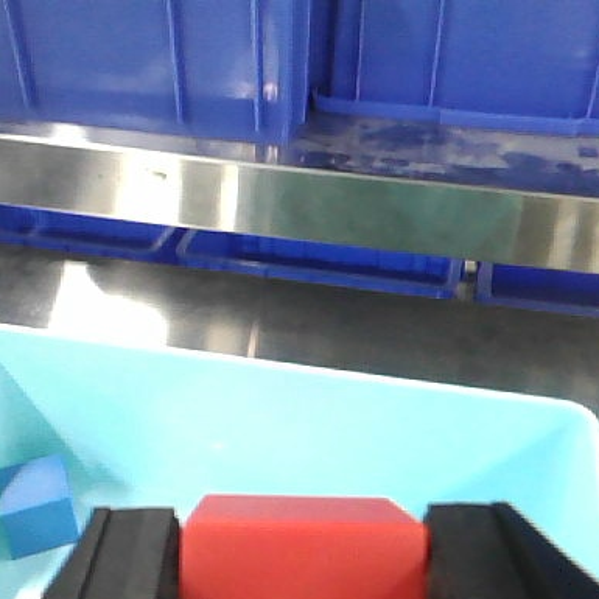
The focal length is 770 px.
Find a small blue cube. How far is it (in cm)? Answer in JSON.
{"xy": [36, 509], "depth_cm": 38.8}
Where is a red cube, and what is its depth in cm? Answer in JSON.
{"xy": [302, 590], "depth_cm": 10.4}
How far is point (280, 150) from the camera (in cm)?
60.3
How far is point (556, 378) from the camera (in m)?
0.534
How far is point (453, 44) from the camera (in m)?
0.664
